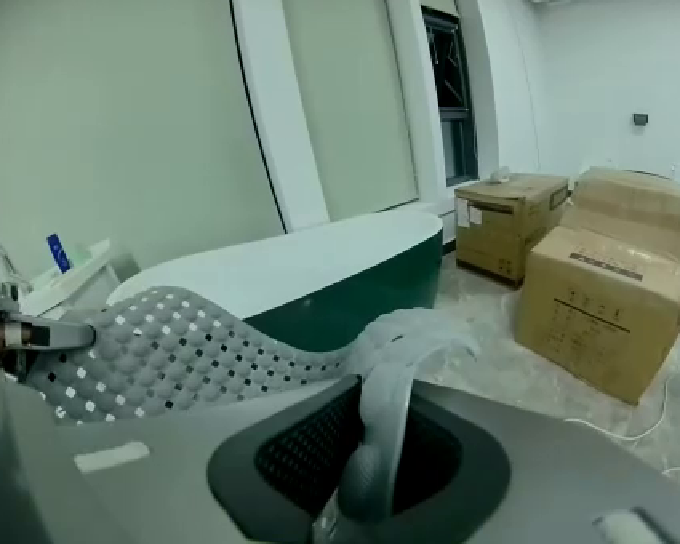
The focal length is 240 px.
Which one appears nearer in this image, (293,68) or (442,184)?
(293,68)

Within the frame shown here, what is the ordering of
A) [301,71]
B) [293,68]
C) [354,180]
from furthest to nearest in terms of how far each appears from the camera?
[354,180], [301,71], [293,68]

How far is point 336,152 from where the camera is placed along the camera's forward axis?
1228 mm

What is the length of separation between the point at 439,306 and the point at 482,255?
39.5 cm

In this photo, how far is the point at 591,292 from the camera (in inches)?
19.21

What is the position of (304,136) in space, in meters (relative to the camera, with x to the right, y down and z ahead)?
(-0.174, -0.615, 1.016)

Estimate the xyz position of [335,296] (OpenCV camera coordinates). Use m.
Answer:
(-0.013, 0.062, 0.605)

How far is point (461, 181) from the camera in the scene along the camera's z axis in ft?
5.63

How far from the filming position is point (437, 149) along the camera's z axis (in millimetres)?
1285

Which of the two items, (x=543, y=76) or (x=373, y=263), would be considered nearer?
(x=373, y=263)

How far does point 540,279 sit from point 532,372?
37.1 centimetres

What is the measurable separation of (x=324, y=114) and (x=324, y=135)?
110 mm

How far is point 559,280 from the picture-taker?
1.904ft

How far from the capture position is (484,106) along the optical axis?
4.619 ft

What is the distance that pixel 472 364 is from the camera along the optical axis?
2.775 feet

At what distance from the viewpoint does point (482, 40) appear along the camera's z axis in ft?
3.69

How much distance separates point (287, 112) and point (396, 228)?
2.315 ft

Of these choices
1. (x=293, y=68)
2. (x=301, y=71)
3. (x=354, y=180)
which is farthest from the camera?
(x=354, y=180)

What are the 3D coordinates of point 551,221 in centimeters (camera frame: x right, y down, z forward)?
(115.7, -26.6, 101.6)

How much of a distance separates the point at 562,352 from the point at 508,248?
1.907 ft

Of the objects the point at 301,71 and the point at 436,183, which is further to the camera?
the point at 436,183

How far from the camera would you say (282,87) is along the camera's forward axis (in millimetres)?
893

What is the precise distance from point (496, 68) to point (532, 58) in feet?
2.33
